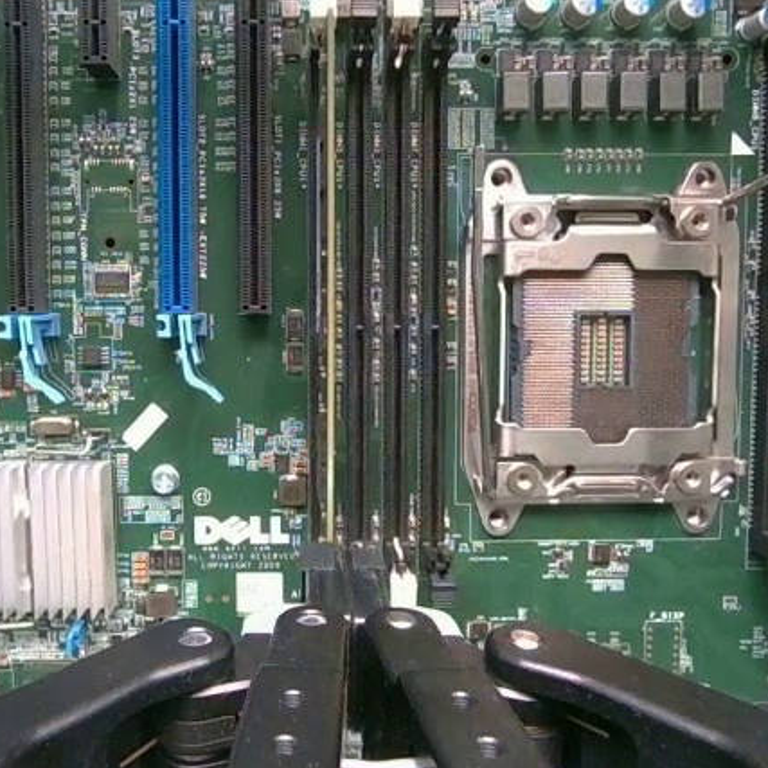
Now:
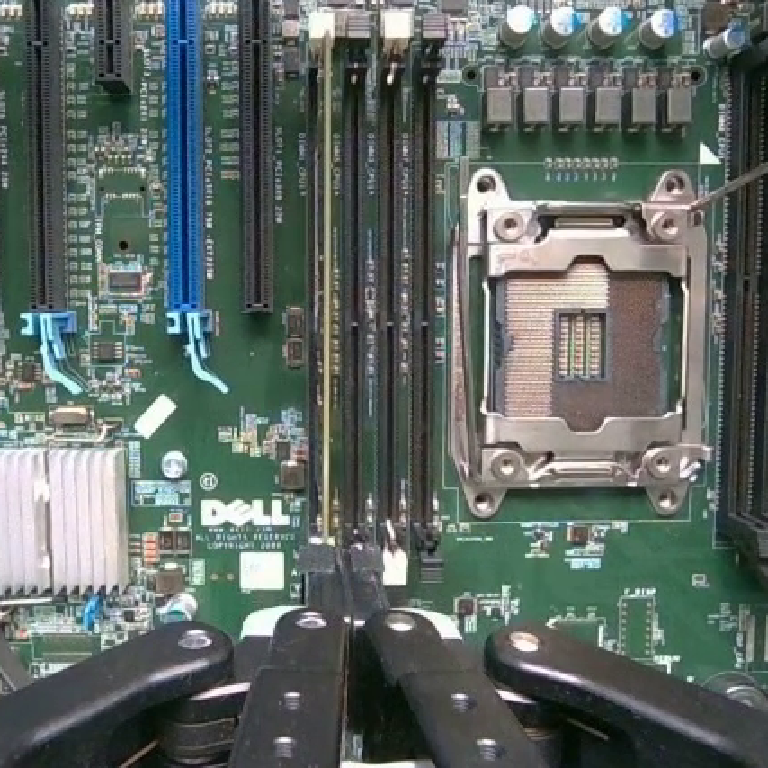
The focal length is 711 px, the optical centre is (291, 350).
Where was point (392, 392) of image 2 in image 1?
[400, 401]
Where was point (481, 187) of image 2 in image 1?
[495, 180]
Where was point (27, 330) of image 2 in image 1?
[5, 333]
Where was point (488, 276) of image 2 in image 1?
[503, 275]
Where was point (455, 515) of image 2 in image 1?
[468, 533]
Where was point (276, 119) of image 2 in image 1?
[274, 106]
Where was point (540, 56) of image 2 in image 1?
[560, 39]
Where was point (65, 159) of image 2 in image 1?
[48, 149]
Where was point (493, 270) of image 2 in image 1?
[509, 269]
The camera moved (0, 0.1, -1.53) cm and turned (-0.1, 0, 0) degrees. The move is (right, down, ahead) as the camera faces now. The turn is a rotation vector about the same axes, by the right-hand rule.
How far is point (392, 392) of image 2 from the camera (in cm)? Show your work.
In image 1: (400, 401)
Lens distortion: small
Without the rotation = (400, 401) rotated by (0.1, 0, 0) degrees = (400, 400)
Shift in x = 400 − 392 = 8 px, too small to triangulate
Estimated depth ≈ 20.9 cm
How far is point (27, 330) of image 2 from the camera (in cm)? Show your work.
In image 1: (5, 333)
Lens distortion: small
Without the rotation = (5, 333) rotated by (0.1, 0, 0) degrees = (5, 332)
Shift in x = 5 − 27 = -22 px
Pixels from centre = 5 − 291 = -286 px
Depth = (focal length × move right − pixels from centre × move ahead) ÷ shift = (711 × 0 − (-286) × (-1.53)) ÷ (-22) = (0 − 437.58) ÷ (-22) = -437.58 ÷ (-22) = 19.9 cm
